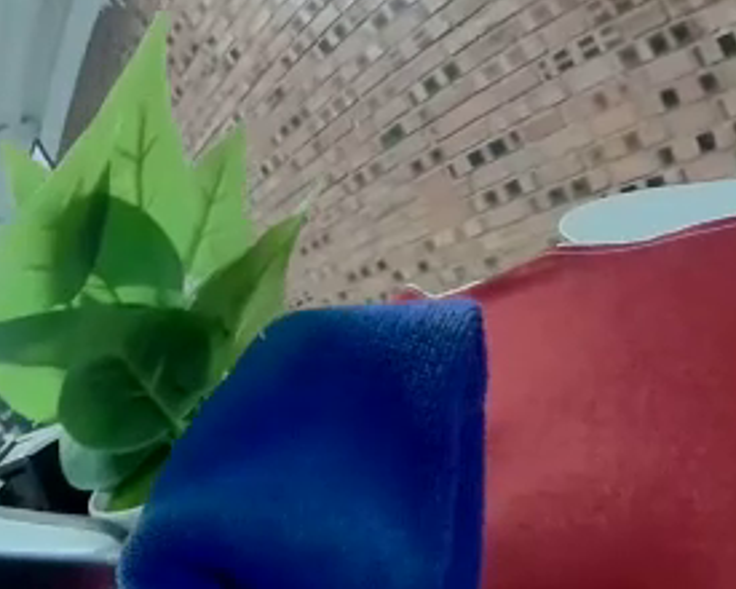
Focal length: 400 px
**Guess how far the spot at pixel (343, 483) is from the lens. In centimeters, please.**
8.7 cm.

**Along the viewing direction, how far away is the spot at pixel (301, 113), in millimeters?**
1604 mm.

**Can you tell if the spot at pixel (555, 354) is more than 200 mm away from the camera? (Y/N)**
Y.

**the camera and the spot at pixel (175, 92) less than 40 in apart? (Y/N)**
N.

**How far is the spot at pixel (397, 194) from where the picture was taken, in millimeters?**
1566 mm.

